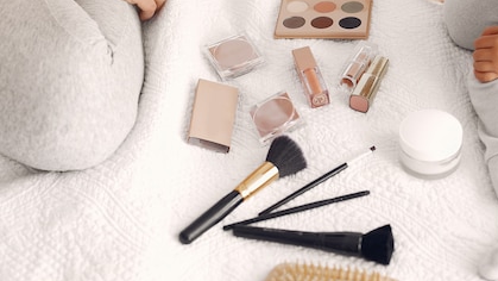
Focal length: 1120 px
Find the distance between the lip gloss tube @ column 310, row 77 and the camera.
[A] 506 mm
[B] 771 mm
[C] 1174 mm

C

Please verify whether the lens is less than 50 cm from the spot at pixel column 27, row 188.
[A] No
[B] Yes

A

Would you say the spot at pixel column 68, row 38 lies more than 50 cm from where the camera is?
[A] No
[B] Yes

B

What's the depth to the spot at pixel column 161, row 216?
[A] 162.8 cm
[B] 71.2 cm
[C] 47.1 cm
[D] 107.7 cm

D

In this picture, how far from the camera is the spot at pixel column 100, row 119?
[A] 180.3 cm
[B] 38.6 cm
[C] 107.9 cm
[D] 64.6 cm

C

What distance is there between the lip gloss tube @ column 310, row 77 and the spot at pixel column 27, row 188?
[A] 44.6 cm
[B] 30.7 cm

B

